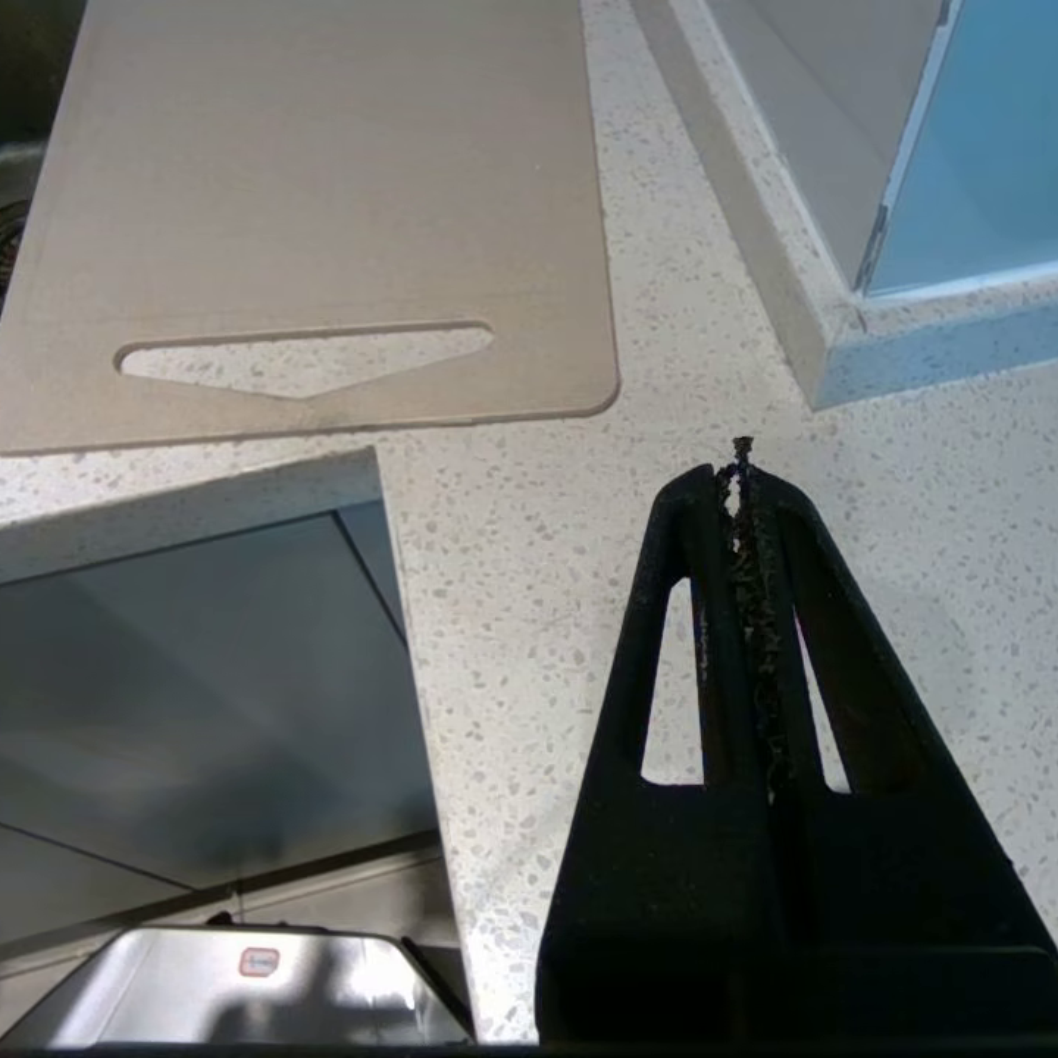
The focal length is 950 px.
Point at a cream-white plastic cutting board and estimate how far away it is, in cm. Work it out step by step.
Location: (319, 171)
Edges: (26, 229), (596, 190)
Size in pixels = √((596 − 26)² + (229 − 190)²) = 571 px
Physical size ≈ 24.0 cm
Depth = focal length × physical size / size in pixels = 950 × 24.0 / 571 = 39.9 cm
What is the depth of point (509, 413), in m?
0.355
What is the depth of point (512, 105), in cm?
43.3
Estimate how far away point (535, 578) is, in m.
0.322
